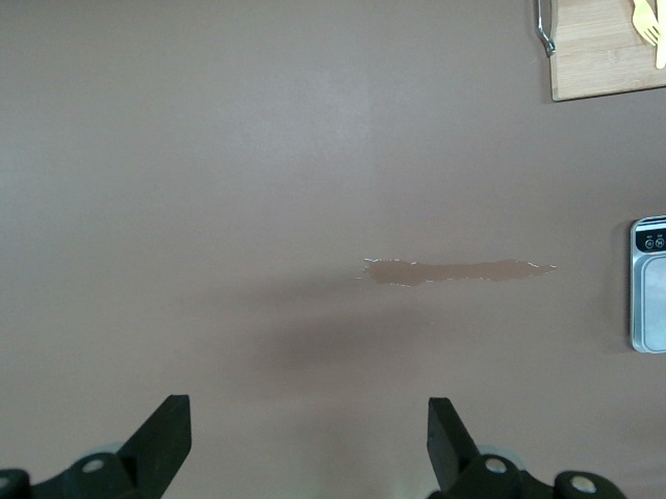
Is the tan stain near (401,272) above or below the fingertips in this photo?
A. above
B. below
A.
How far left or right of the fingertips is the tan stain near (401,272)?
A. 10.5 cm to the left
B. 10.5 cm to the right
B.
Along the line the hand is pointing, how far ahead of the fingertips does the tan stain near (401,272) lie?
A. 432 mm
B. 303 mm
A.
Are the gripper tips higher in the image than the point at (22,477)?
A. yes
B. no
A.
